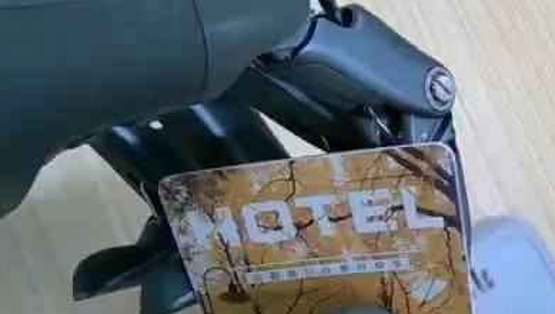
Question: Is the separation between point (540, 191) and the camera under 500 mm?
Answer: Yes.

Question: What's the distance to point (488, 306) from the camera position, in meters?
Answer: 0.183 m.

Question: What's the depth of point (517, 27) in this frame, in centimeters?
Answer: 26.6 cm.

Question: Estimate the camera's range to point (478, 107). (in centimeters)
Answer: 24.6 cm.

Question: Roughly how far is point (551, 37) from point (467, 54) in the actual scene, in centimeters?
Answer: 4.8 cm.

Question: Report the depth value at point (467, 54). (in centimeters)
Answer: 25.5 cm.

